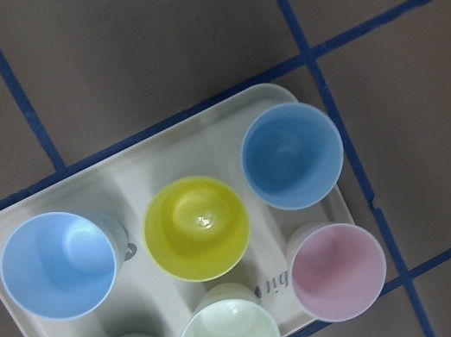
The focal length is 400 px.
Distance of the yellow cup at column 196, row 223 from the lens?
Approx. 35.4 cm.
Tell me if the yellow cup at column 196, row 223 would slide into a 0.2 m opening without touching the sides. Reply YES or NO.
YES.
